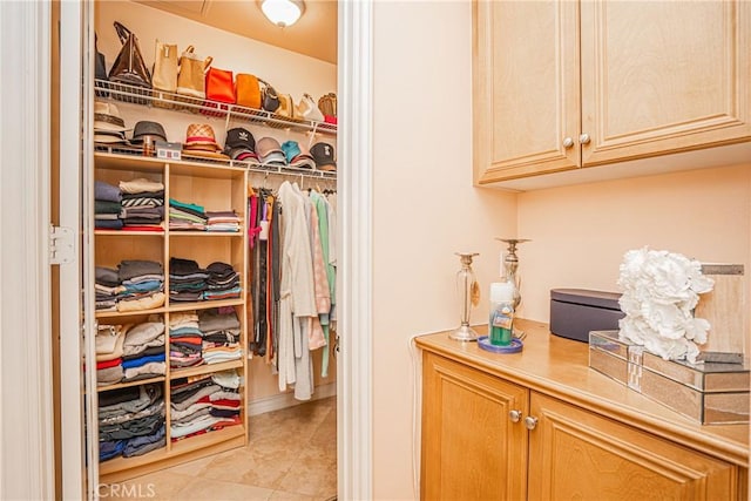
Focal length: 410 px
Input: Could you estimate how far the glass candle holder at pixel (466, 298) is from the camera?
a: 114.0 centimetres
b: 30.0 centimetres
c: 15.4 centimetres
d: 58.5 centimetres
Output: a
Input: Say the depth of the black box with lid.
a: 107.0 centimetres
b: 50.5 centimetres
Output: a
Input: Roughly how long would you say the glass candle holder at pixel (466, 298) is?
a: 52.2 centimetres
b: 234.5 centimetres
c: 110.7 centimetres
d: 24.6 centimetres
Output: d
